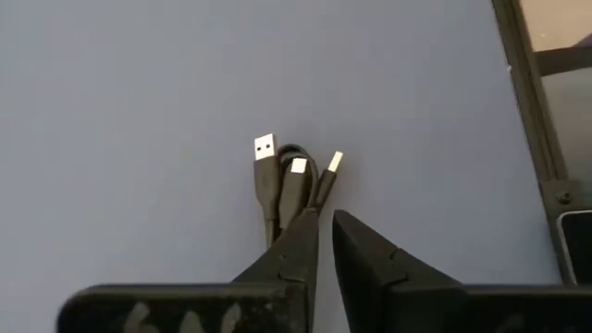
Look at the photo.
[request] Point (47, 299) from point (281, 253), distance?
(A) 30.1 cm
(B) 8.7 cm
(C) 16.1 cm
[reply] (C)
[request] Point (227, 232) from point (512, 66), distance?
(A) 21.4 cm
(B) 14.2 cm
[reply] (A)
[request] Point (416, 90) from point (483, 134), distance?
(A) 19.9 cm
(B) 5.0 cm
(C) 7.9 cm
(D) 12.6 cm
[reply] (B)
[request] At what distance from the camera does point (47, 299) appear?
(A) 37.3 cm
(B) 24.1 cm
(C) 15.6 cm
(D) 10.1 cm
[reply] (C)
